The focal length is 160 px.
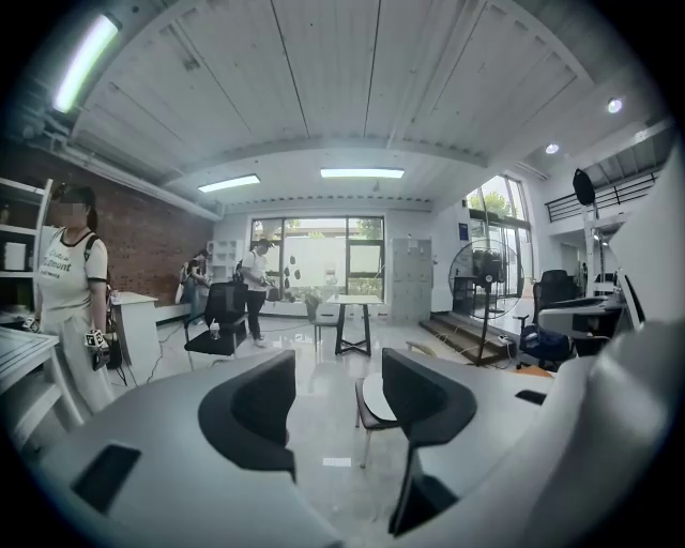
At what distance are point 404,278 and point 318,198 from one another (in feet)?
9.81

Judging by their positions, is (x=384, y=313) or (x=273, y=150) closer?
(x=273, y=150)

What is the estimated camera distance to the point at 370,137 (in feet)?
6.54

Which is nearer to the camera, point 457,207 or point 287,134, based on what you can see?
point 287,134

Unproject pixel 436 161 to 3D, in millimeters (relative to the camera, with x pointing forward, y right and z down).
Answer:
(2427, 1686, -2009)

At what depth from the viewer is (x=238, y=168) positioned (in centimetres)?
246.7

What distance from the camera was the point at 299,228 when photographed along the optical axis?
451.6cm

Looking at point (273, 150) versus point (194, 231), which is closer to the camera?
point (273, 150)

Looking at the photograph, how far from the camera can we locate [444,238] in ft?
14.17

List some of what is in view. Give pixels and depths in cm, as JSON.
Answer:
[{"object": "chair", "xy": [365, 413], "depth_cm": 69.3}]

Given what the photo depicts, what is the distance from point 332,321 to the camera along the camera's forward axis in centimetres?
243.6

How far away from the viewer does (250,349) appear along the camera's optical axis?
7.283ft

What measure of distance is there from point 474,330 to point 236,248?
580.1cm

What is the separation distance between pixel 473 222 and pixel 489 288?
4.71 meters

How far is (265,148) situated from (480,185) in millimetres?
3939

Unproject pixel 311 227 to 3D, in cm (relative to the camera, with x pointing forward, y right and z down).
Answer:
(452.9, -92.0, -123.0)

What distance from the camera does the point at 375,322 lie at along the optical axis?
3846 mm

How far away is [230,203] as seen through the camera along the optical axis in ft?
12.68
